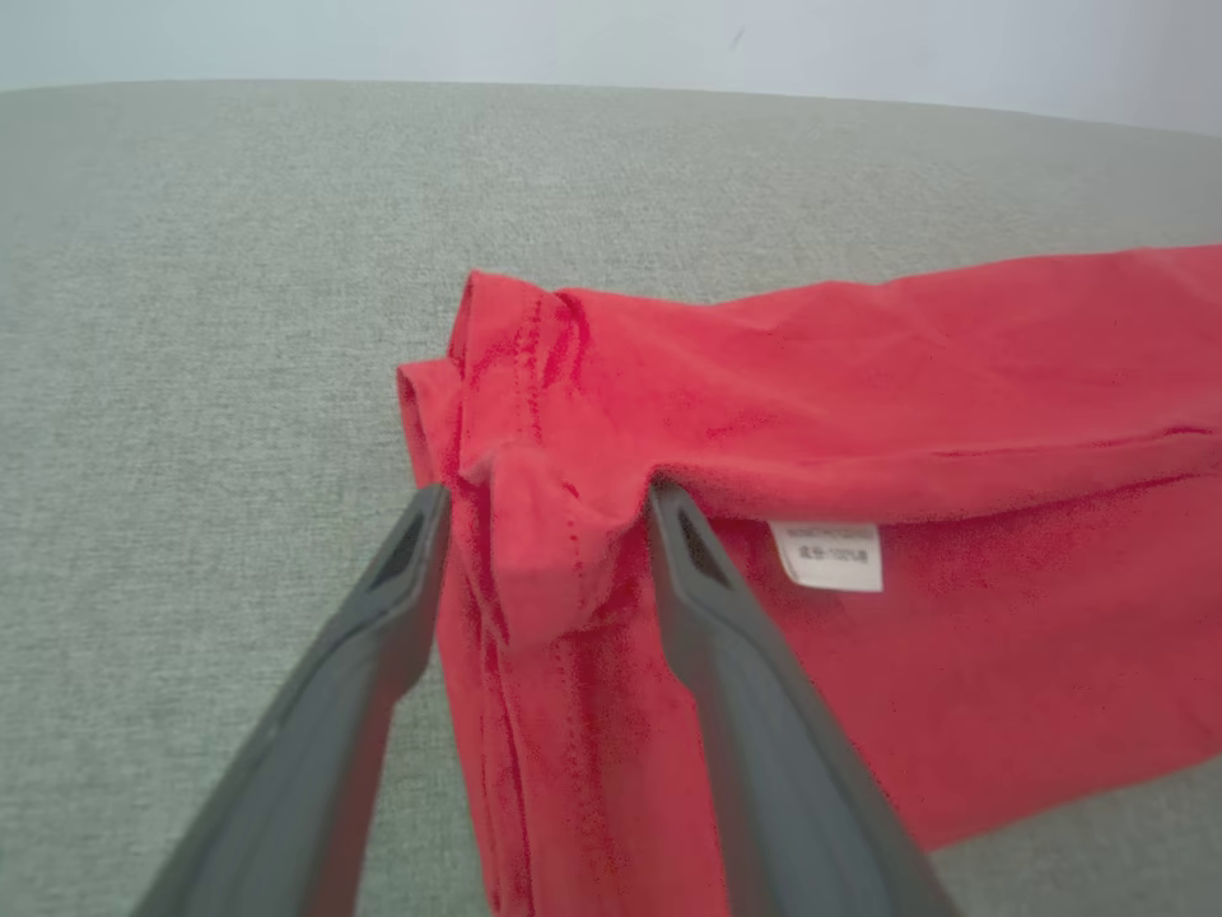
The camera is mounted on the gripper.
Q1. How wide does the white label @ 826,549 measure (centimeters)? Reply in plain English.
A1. The white label @ 826,549 is roughly 1.5cm across.

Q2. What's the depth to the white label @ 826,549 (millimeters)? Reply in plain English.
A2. In camera coordinates, the white label @ 826,549 has a depth of 143mm.

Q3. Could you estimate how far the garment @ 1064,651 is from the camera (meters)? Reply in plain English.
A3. The distance between the lens and the garment @ 1064,651 is 0.146m.

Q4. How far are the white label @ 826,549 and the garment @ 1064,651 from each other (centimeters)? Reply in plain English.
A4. The distance of the white label @ 826,549 from the garment @ 1064,651 is about 6.6cm.

